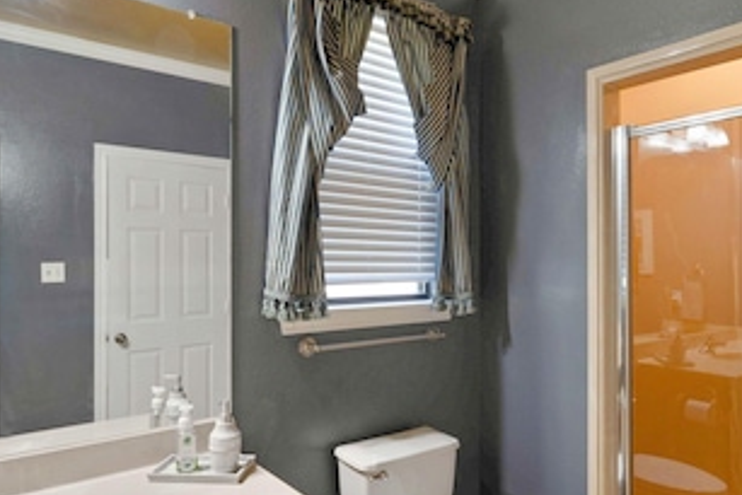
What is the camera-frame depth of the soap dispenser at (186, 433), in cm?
154.1
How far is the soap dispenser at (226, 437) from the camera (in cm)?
149.0
